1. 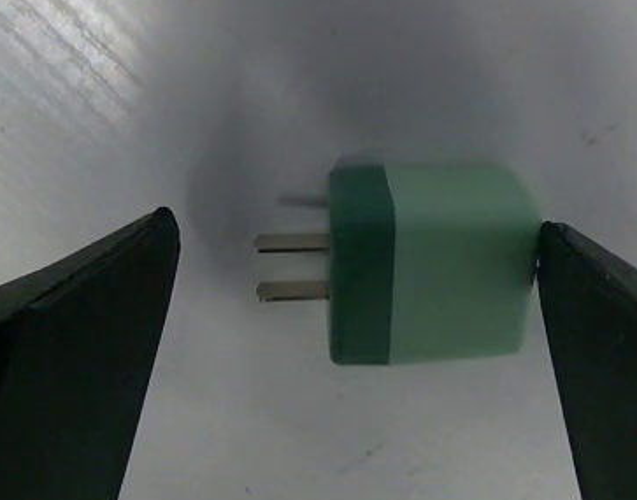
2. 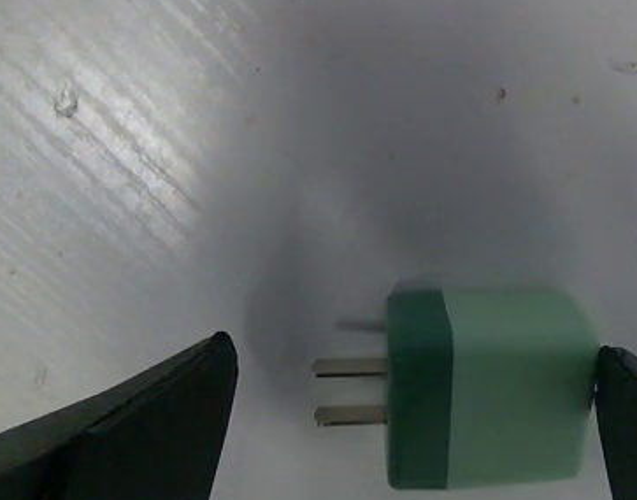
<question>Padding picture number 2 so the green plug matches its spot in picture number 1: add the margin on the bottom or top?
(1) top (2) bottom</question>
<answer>2</answer>
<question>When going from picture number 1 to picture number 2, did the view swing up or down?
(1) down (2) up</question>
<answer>2</answer>
